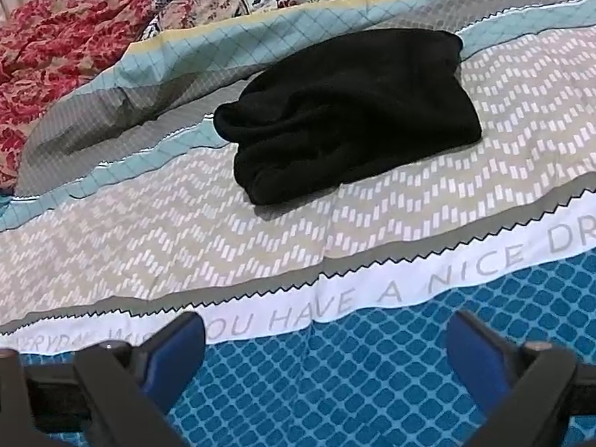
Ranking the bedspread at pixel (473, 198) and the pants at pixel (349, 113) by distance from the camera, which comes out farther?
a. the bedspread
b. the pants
b

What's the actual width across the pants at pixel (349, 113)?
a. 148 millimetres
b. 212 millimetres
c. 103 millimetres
b

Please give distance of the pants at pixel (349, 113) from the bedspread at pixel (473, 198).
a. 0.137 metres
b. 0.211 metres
a

